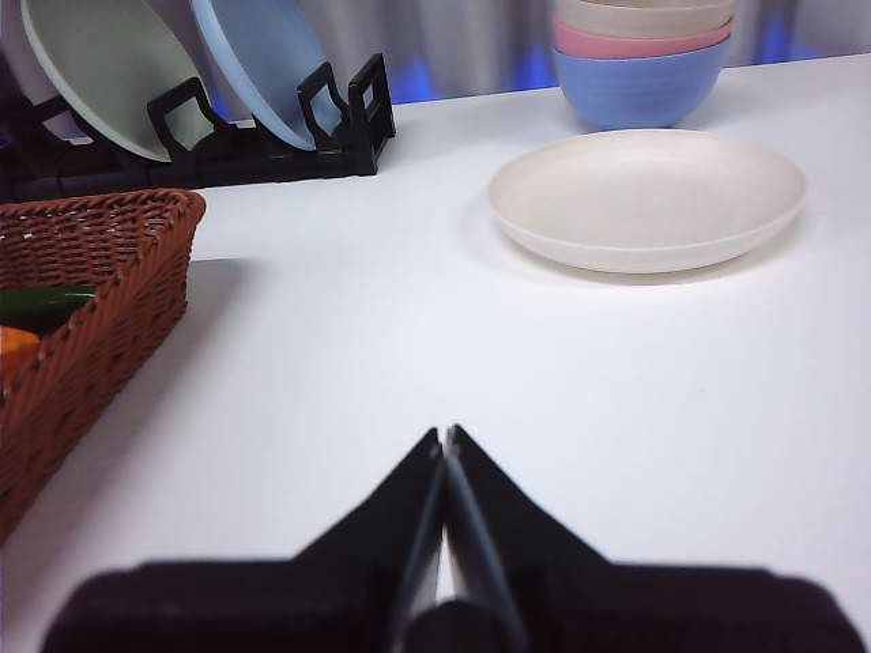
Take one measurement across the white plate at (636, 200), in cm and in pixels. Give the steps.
True size ≈ 19.3 cm
Edge pixels: (491, 201), (803, 201)
Size in the image = 803 - 491 = 312 px
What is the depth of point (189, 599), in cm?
5.3
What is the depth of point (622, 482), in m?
0.247
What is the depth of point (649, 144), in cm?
49.3
